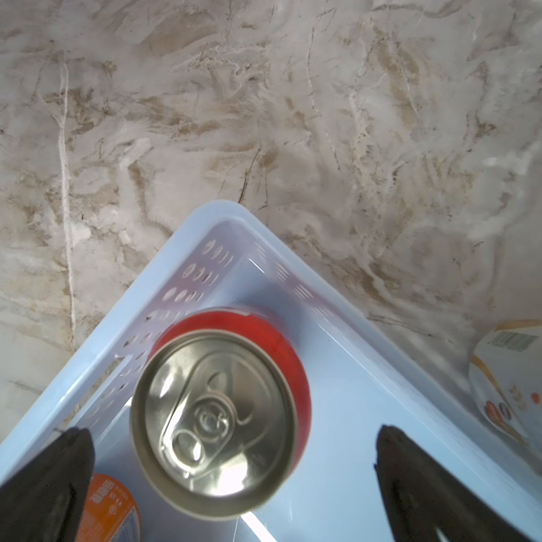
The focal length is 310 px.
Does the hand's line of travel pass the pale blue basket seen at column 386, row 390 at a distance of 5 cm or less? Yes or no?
no
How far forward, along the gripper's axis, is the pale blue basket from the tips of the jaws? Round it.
The axial distance from the jaws to the pale blue basket is 8 cm.
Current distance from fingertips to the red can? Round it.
Measured at the fingertips, my distance to the red can is 1 cm.
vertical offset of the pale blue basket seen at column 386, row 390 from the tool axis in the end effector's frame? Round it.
The up/down move of the end effector in its own frame that lines it up with the pale blue basket seen at column 386, row 390 is 6 cm down.
